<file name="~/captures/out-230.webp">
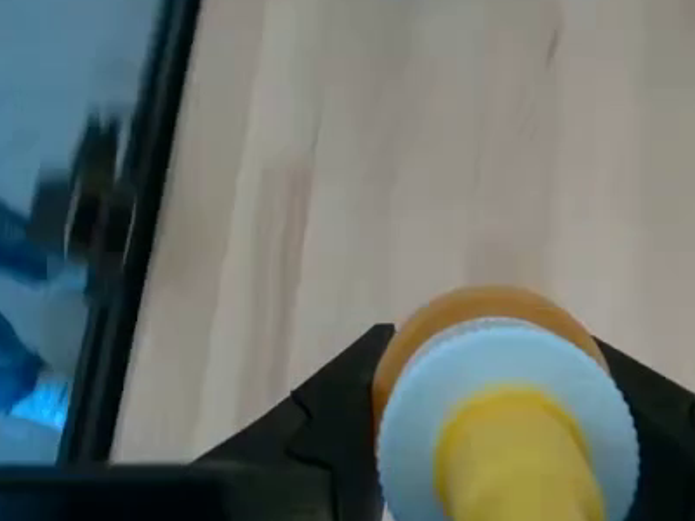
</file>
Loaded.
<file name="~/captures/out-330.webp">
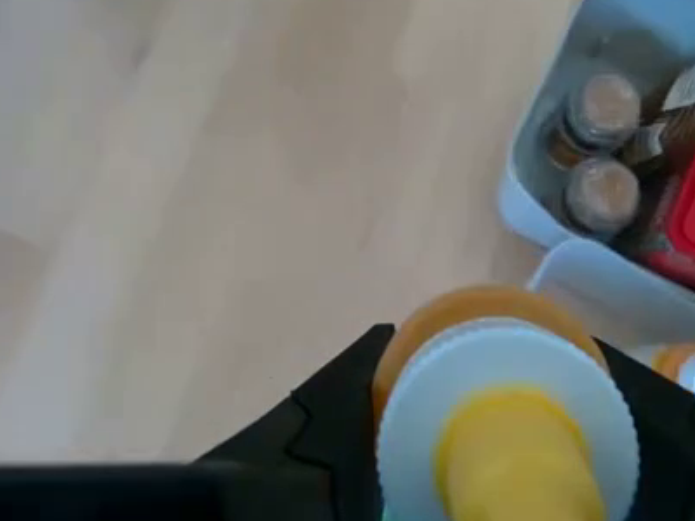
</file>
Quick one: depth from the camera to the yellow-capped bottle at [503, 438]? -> It's about 5.8 cm away.
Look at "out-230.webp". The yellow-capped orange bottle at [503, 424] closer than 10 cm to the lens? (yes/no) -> yes
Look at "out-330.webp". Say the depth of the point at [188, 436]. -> 32.3 cm.
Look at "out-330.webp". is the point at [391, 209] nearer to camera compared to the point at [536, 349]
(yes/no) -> no
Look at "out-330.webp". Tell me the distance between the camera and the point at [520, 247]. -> 32.4 cm, roughly.
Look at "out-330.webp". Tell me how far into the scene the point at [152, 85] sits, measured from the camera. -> It's 35.6 cm away.
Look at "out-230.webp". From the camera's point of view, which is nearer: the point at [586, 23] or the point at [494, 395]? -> Looks like the point at [494, 395].
